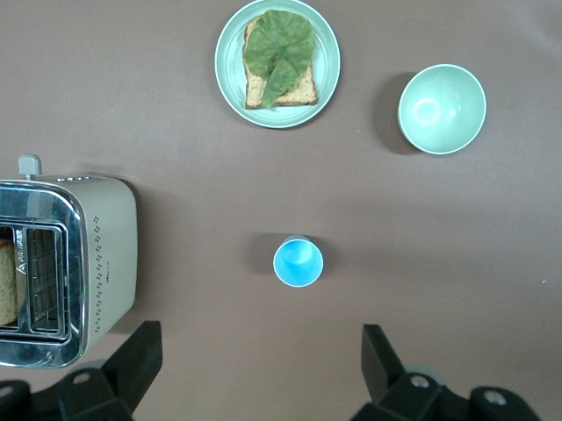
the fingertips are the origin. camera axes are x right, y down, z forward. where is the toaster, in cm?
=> (-25.9, -2.8, 25.9)
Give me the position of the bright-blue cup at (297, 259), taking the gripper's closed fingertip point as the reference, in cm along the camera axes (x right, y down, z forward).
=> (3.4, 1.6, 43.0)
